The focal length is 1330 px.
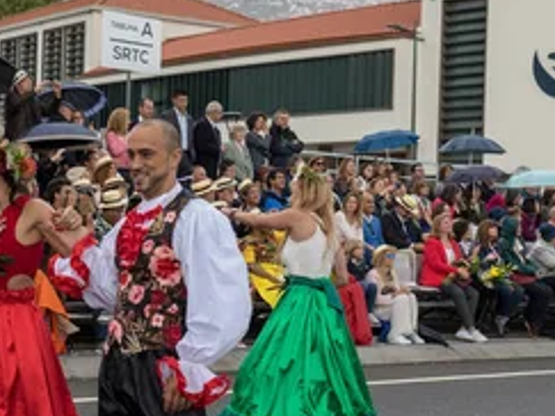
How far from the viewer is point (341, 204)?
63.4ft

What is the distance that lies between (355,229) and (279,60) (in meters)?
33.5

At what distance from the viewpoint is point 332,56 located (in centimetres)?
4783

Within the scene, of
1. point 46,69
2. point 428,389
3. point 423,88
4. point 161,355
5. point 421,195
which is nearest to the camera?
point 161,355

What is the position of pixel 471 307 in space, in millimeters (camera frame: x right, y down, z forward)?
(2636, 1361, 18477)

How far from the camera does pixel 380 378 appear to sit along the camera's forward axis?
1405cm

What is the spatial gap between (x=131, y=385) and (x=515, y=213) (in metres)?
17.0

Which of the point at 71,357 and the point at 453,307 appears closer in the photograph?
the point at 71,357

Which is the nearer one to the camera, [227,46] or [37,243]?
[37,243]

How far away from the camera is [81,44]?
5672 cm

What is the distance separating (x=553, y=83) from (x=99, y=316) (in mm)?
31274

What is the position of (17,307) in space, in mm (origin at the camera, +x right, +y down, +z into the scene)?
(-1247, 476, 6304)

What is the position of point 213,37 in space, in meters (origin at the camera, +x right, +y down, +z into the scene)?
(-2.57, -6.81, 53.62)

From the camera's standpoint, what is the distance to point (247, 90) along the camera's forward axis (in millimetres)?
50242

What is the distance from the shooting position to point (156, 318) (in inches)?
215

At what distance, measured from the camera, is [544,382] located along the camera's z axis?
1429 cm

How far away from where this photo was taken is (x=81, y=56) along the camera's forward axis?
186 feet

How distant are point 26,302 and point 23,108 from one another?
1152 centimetres

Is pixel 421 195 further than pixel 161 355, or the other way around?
pixel 421 195

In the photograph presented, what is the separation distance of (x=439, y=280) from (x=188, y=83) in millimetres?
34656

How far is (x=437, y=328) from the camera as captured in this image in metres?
19.4

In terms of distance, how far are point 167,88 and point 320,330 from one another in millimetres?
45040

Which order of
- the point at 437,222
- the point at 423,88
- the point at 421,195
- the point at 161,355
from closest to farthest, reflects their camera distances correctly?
the point at 161,355 < the point at 437,222 < the point at 421,195 < the point at 423,88
